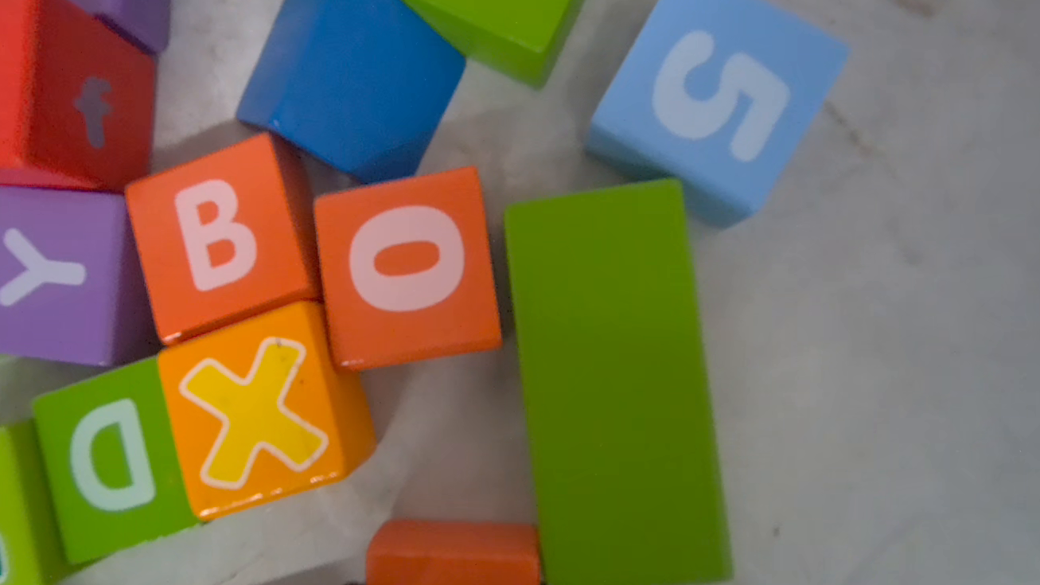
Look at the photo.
Edge to edge, the block at pixel (729,72) spans 3 cm.
By my estimate, the block at pixel (729,72) is 8 cm from the camera.
